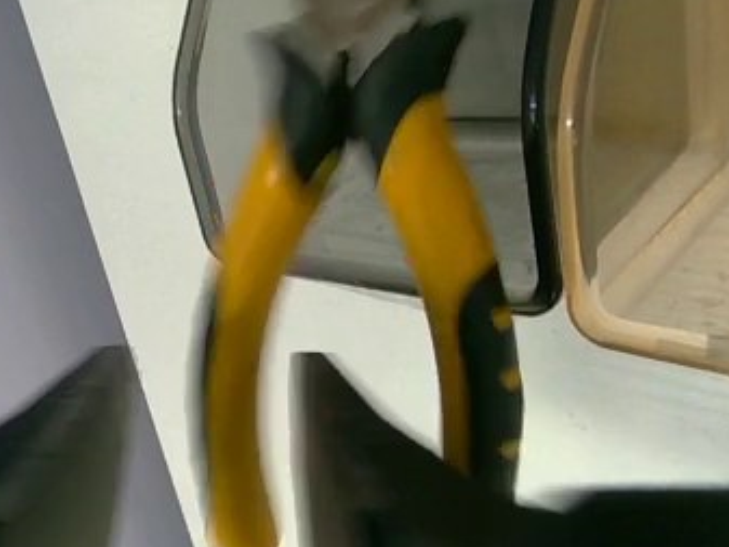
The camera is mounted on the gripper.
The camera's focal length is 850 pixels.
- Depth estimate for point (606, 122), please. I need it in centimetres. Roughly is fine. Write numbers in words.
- thirteen centimetres
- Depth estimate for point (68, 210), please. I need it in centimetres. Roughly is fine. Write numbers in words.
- thirty-four centimetres
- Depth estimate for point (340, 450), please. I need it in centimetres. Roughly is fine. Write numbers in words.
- ten centimetres
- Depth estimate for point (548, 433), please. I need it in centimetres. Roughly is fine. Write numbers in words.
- twenty-three centimetres
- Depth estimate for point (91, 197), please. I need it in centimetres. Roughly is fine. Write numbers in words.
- thirty-two centimetres
